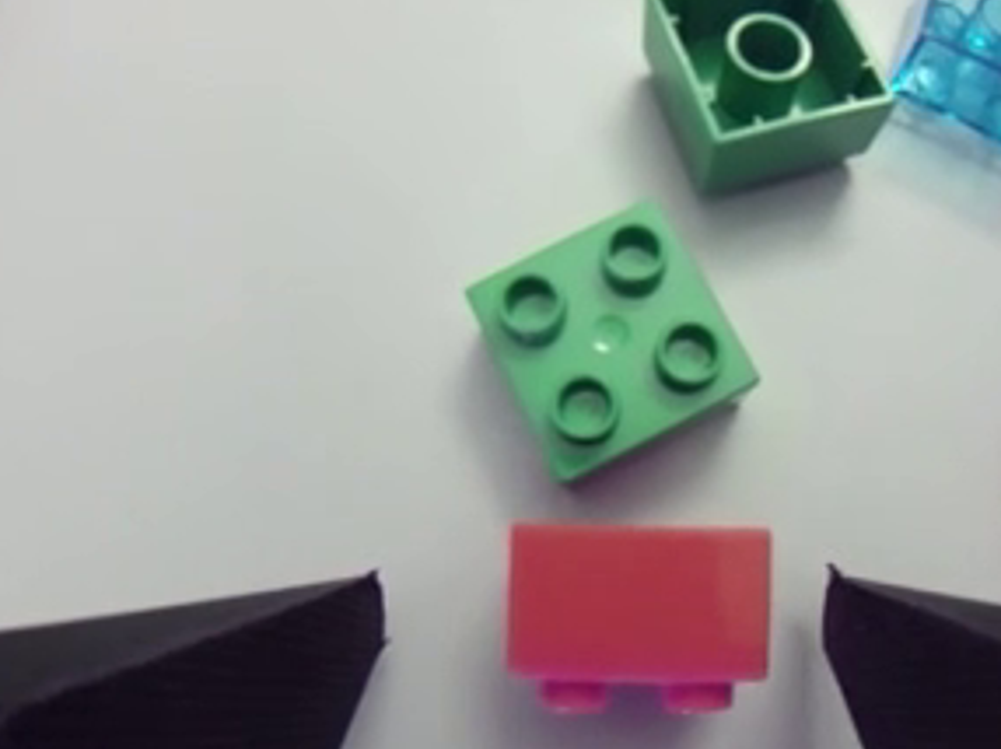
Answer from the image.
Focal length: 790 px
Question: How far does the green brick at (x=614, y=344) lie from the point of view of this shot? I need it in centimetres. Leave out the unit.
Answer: 11.0

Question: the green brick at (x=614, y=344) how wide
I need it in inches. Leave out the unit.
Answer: 1.2

